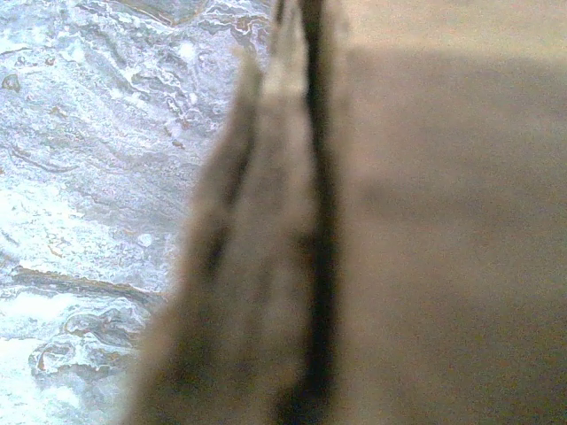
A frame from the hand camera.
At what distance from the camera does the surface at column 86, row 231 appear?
10.2 inches

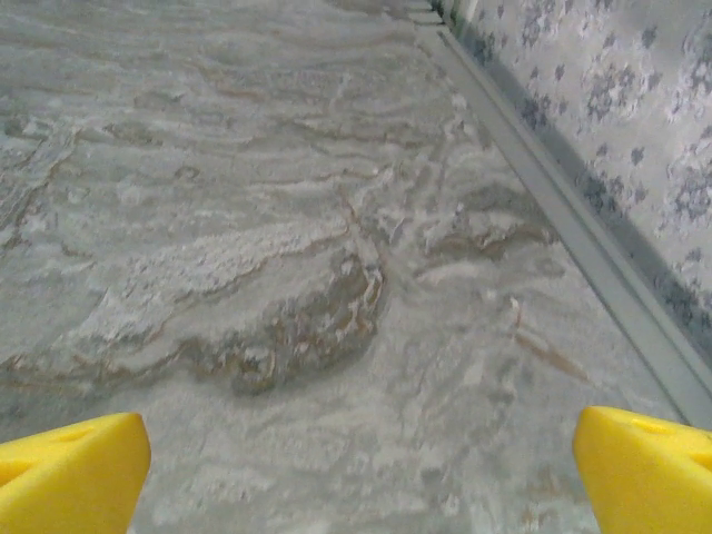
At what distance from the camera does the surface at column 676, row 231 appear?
12.9 inches

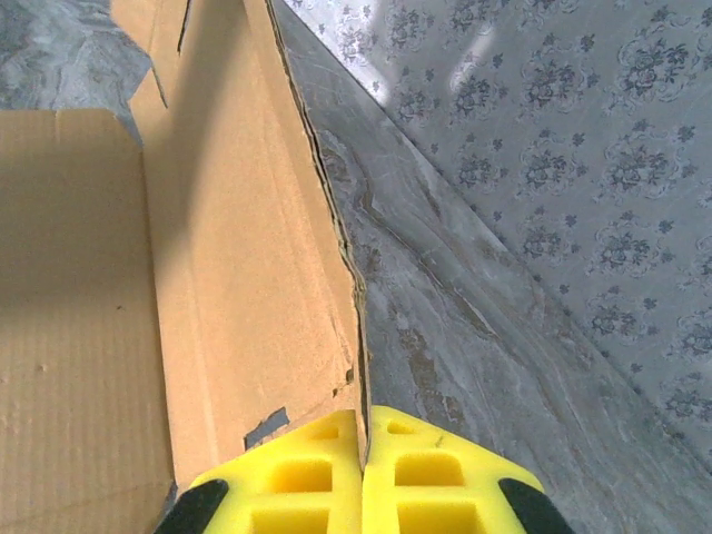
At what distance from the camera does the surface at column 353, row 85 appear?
22.7 inches

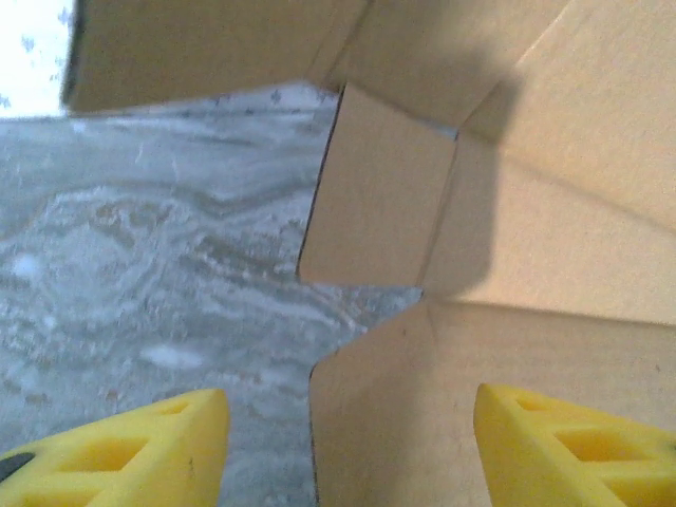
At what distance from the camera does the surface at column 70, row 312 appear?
9.3 inches

